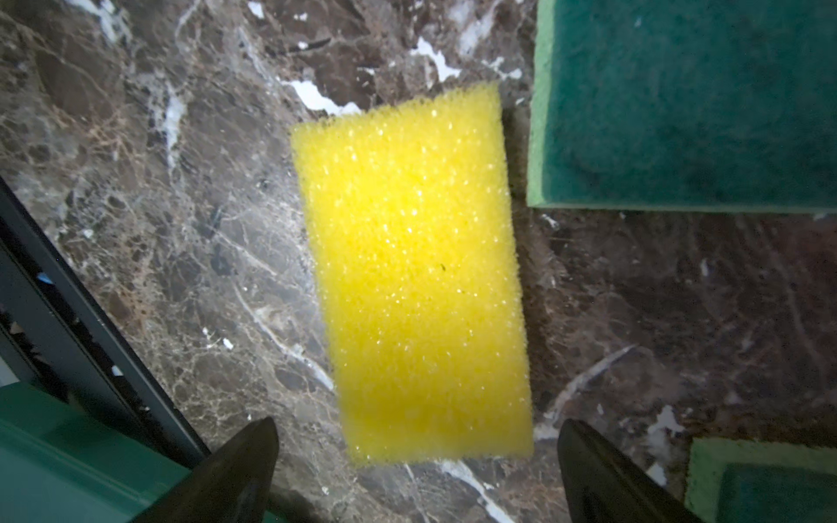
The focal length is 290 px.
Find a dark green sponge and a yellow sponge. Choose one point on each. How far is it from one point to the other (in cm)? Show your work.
Dark green sponge: at (678, 99), depth ~ 8.5 cm
Yellow sponge: at (413, 275), depth ~ 9.9 cm
Offset in the image plane ~ 9.1 cm
Depth offset = 9.9 - 8.5 = 1.4 cm
Total distance = sqrt(offset in the image plane**2 + depth offset**2) = sqrt(9.1**2 + 1.4**2) = 9.2 cm
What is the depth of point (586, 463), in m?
0.08
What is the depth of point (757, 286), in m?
0.11
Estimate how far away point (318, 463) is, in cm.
13.5
